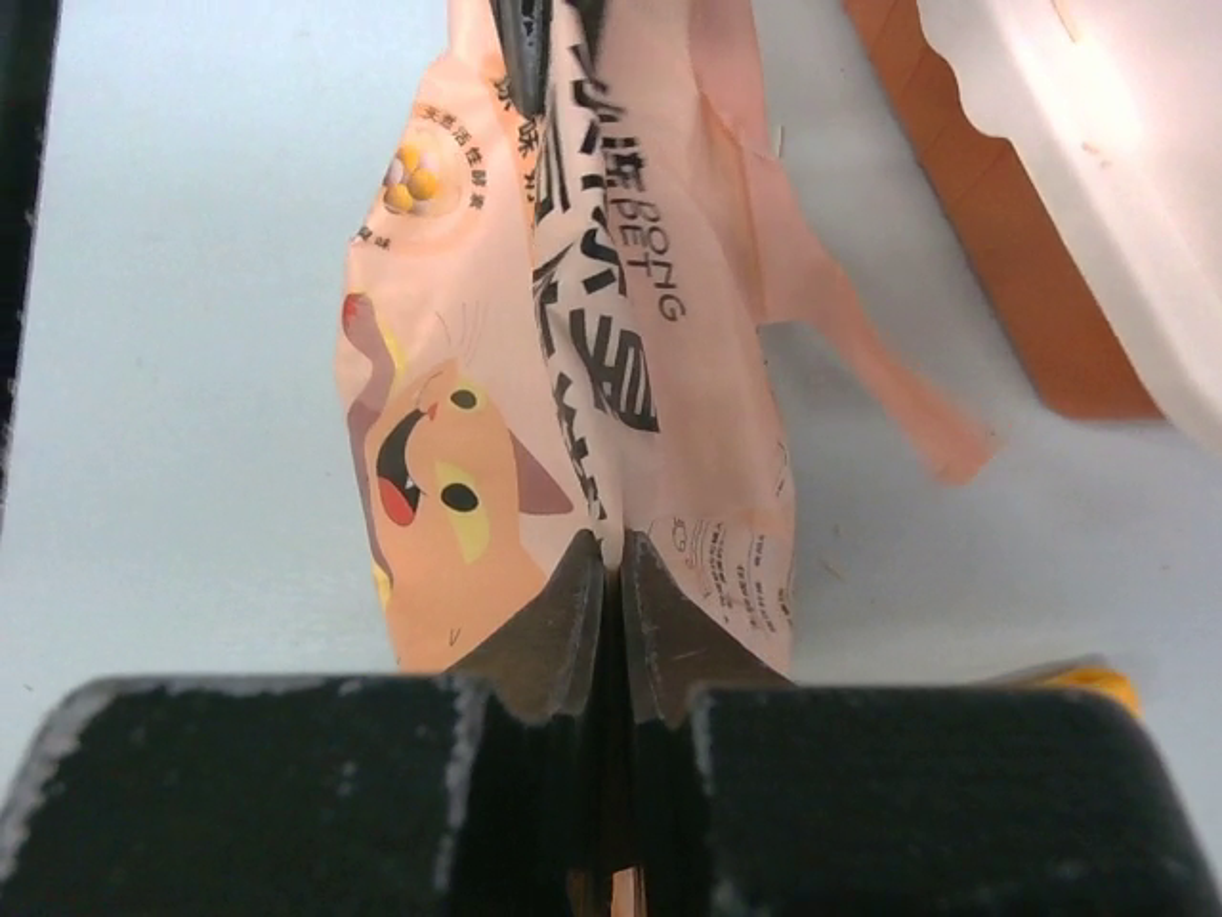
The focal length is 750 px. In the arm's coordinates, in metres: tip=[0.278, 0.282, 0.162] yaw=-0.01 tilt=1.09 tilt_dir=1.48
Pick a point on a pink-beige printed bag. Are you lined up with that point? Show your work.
Pink-beige printed bag: at (566, 276)
Where the gripper would land if it went straight down: (568, 580)
Gap right in the image ≈ -0.010 m
Gap up in the image ≈ 0.050 m
Image right, in the arm's axes = (cos(yaw), sin(yaw)) = (cos(-0.01), sin(-0.01)) = (1.000, -0.010)
Image up, in the arm's axes = (-sin(yaw), cos(yaw)) = (0.010, 1.000)
Move = gap right × image right + gap up × image up = -0.010 × (1.000, -0.010) + 0.050 × (0.010, 1.000) = (-0.009, 0.050) m
Goal = tip + move = (0.278, 0.282) + (-0.009, 0.050) = (0.269, 0.332) m
Distance to move = √((-0.009)² + 0.050²) = 0.051 m
Lined up (within 0.02 m)? 0.051 ≥ 0.02, so no
